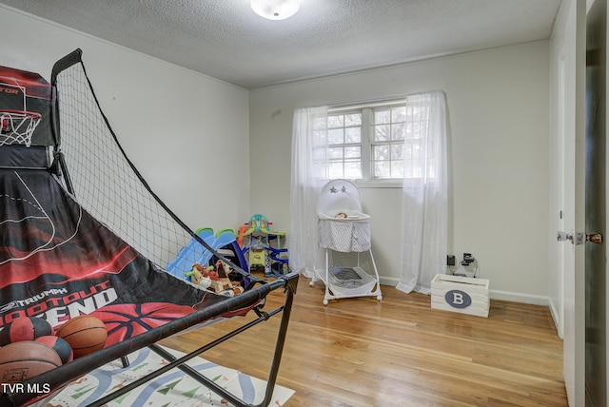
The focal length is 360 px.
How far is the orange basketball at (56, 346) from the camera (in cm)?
123.5
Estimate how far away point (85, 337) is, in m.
1.361
